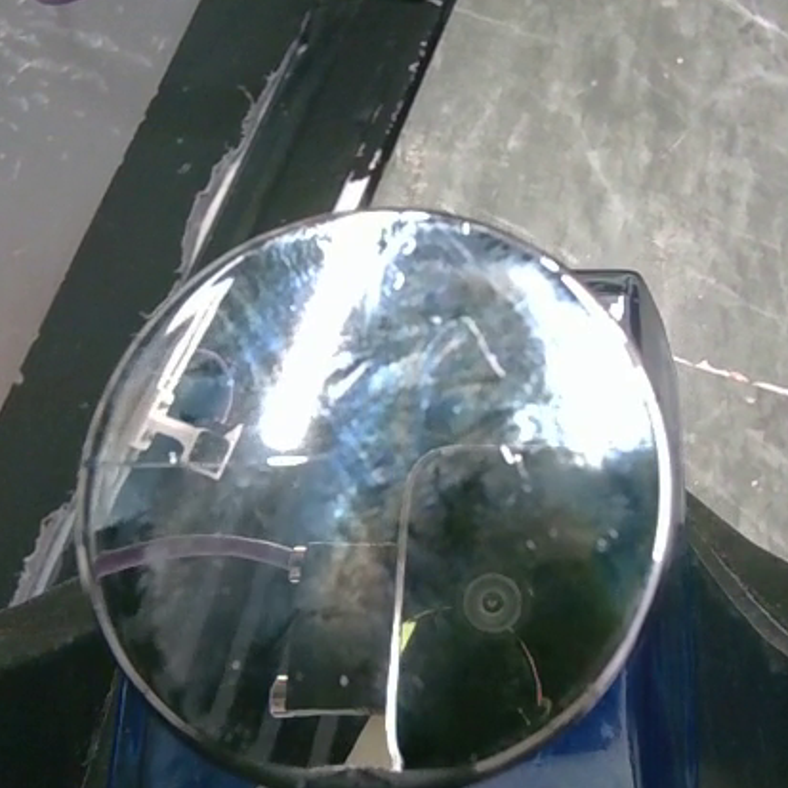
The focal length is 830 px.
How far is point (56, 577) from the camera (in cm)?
35.0
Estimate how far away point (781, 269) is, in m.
0.38
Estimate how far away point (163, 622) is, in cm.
7.7
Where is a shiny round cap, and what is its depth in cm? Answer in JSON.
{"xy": [380, 481], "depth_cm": 8.1}
